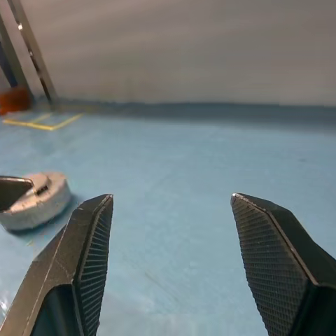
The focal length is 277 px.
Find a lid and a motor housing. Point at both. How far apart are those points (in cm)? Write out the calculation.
Lid: pixel (41, 189), depth ≈ 35.1 cm
Motor housing: pixel (36, 204), depth ≈ 33.1 cm
Difference across the image ≈ 1.6 cm
Depth difference = 35.1 − 33.1 = 2.0 cm
Total distance = √(difference across the image² + depth difference²) = √(1.6² + 2.0²) = 2.6 cm
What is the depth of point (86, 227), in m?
0.075
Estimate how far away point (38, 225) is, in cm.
34.9
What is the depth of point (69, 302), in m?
0.063
